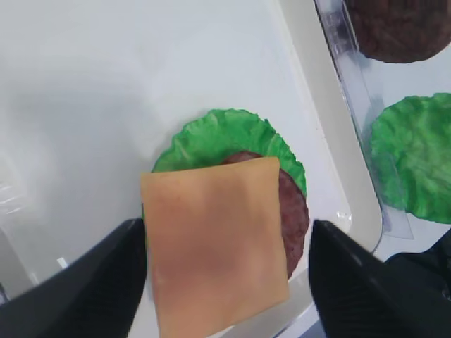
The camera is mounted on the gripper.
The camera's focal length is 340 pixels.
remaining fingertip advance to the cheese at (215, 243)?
3.5 centimeters
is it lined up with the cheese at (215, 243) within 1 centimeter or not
no
